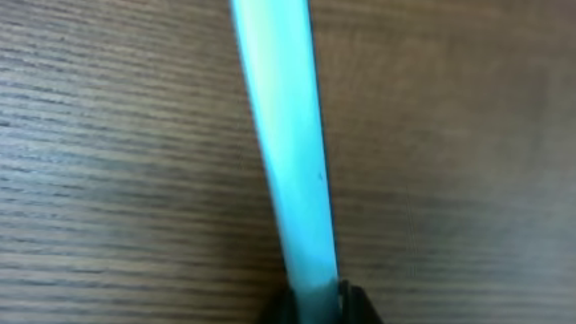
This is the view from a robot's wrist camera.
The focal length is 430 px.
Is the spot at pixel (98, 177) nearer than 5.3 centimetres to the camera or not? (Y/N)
N

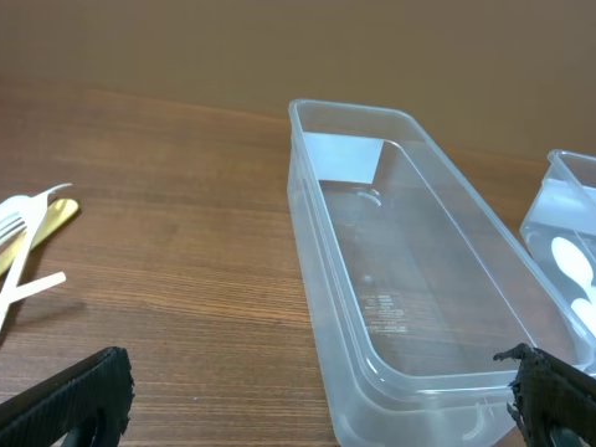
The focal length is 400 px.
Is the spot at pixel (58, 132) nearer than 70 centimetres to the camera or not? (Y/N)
Y

